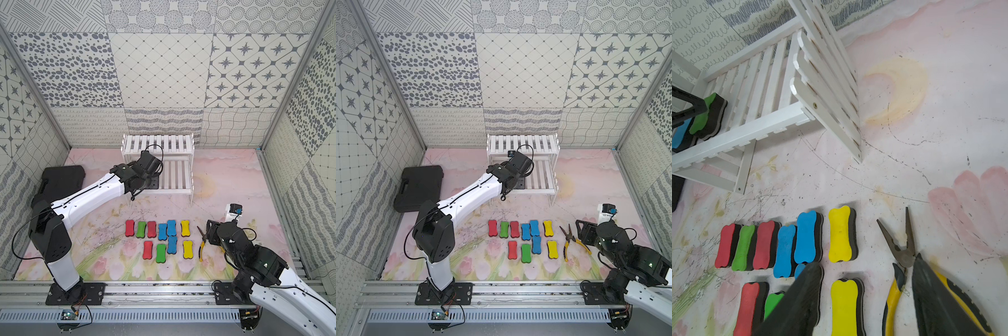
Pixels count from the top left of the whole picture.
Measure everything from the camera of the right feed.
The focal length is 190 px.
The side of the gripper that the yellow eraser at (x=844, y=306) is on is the left.
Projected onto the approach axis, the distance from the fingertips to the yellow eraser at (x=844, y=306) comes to 7.2 centimeters.
